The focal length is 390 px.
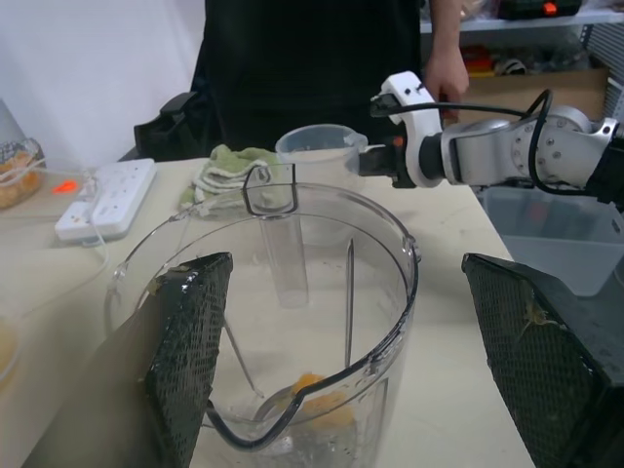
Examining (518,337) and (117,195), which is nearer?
(518,337)

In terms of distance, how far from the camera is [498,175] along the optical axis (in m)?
0.343

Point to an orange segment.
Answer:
(317, 402)

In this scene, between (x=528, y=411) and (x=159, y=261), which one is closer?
(x=528, y=411)

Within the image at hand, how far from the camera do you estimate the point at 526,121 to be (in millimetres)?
315

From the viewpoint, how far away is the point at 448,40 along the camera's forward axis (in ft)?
2.200

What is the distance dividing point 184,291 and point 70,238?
51.0cm

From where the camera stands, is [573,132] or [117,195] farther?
[117,195]

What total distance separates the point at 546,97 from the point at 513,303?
29.3 centimetres

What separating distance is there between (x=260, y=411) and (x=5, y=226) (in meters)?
0.500

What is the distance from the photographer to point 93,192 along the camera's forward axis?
1.803 feet

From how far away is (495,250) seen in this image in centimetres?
42.0

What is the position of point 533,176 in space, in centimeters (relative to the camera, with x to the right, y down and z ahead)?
(17.8, -4.7, 31.6)

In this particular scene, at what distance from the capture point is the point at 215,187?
0.550 metres

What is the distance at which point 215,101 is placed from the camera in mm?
820

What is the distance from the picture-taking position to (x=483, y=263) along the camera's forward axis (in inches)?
3.59

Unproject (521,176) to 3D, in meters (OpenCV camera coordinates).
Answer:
(0.176, -0.049, 0.331)

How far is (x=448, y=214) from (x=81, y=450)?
474 mm
